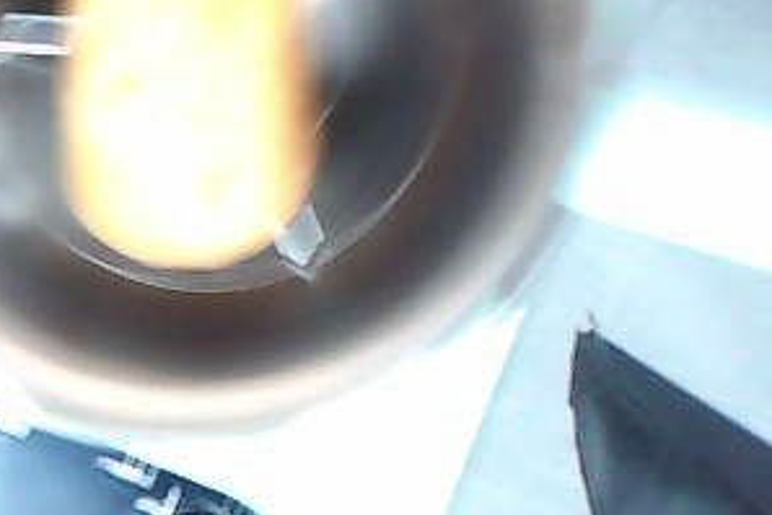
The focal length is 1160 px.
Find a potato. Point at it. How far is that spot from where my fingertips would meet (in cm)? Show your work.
Where the fingertips would meet: at (263, 377), depth ≈ 12.3 cm
Potato: at (190, 112), depth ≈ 22.9 cm
Ahead = object depth - fingertip depth = 22.9 - 12.3 = 10.6 cm
Right of the fingertips ≈ -1.3 cm
Down from the fingertips ≈ -2.7 cm
Distance = √(ahead² + right² + down²) = √(10.6² + (-1.3)² + (-2.7)²) = 11.0 cm
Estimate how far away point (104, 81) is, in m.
0.229
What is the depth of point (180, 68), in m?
0.228
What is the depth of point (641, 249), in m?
0.361
